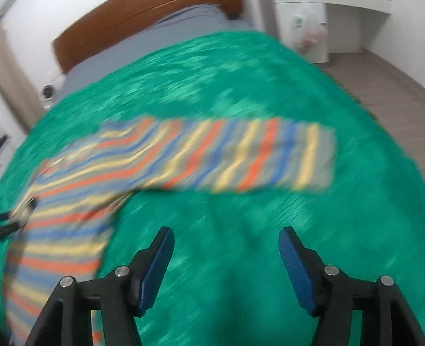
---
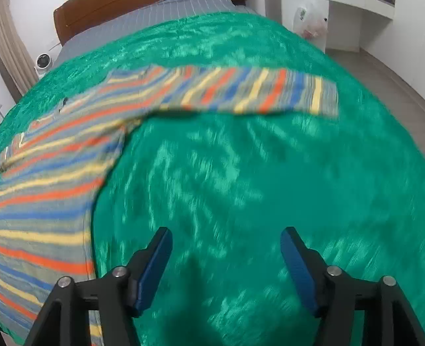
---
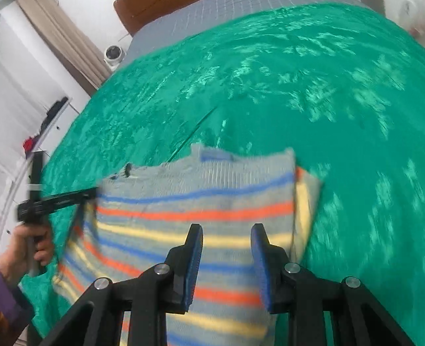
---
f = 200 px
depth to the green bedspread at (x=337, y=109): 7.7 inches
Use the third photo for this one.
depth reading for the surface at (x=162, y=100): 16.4 inches
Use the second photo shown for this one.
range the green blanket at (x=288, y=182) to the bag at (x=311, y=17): 60.4 inches
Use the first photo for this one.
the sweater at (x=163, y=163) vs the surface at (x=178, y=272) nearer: The surface at (x=178, y=272)
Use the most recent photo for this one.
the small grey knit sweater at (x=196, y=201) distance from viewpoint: 8.2 inches
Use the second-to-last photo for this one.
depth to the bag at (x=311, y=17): 39.1 inches
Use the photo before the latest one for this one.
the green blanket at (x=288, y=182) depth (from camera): 6.0 inches
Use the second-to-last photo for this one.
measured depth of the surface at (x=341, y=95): 8.4 inches
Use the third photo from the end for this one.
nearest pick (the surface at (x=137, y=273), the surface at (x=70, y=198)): The surface at (x=137, y=273)
